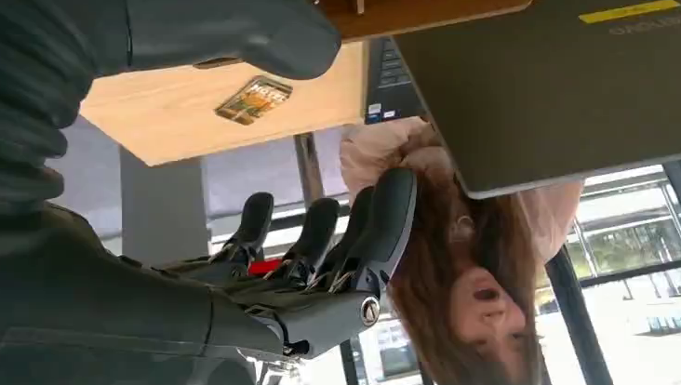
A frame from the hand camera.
### How far away from the viewer does point 571,175 sit? Answer in millimetres.
Approx. 218 mm.

### Estimate the true distance between point 555,326 and point 659,236. Answer in millimetres.
Approx. 1237 mm.

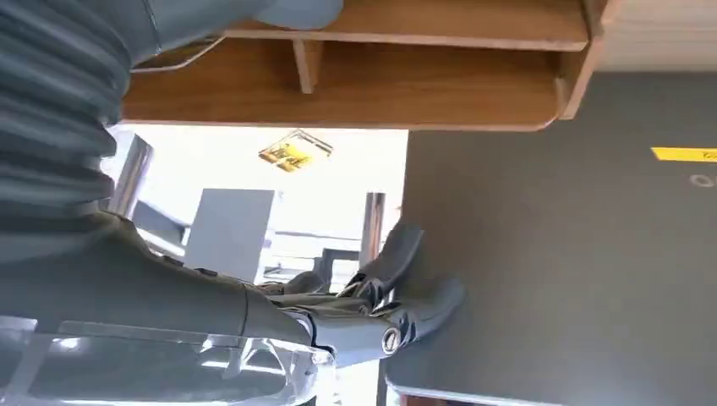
### How far away from the viewer does point 551,313 sit? Answer in millimetres.
Approx. 143 mm.

### Estimate the true distance between point 385,143 and point 424,292. Answer in millimetres.
Approx. 293 mm.

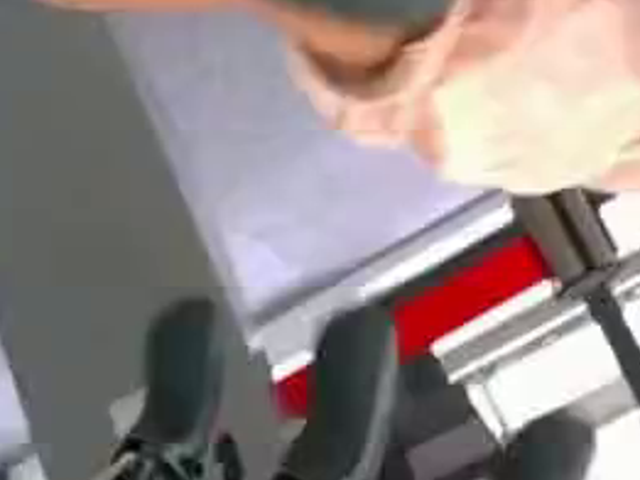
### How far away from the viewer does point 467,446 sit? Answer in millimetres.
Approx. 889 mm.

### Estimate the true distance between point 72,339 and point 52,371. Answer in millimetres.
Approx. 33 mm.

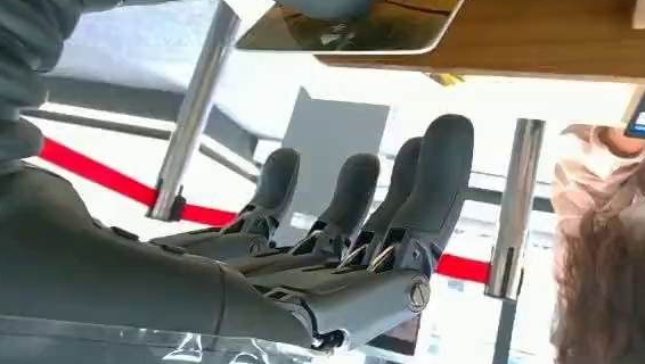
### How far away from the viewer does point 519,325 sit? Answer in millimetres.
Approx. 3237 mm.

### Estimate the true distance between point 549,60 and point 479,236. Answer in millimetres.
Approx. 3590 mm.

